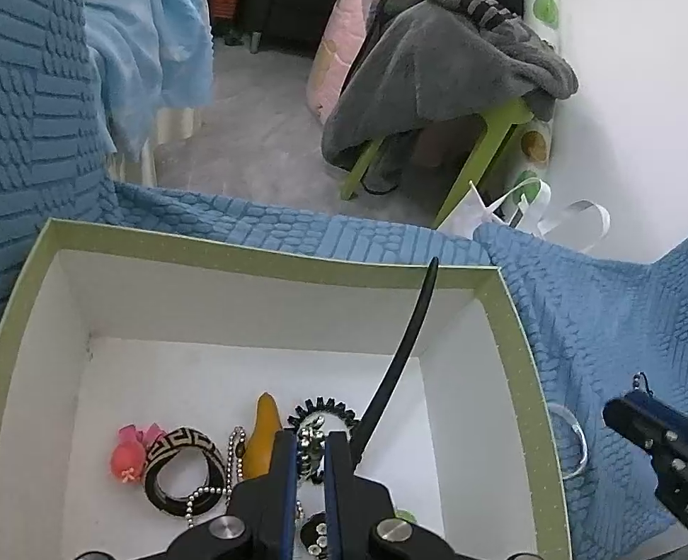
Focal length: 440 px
How far into the scene is the surface at x=298, y=317, counting from the camera (cm)? 24.6 centimeters
How far into the scene is the surface at x=272, y=510, counting from the camera (cm)? 7.9 centimeters
How far into the scene is the surface at x=463, y=381, counting from the camera (cm)? 25.4 centimeters
How far into the scene is the surface at x=350, y=4, counting from the camera (cm)? 97.9 centimeters
How far into the scene is the surface at x=219, y=249, counting from the camera (cm)? 19.3 centimeters
How far into the scene is the surface at x=95, y=188, counting from the camera (cm)? 26.9 centimeters
What depth does the camera see the surface at x=461, y=376 at (cm)? 25.7 centimeters
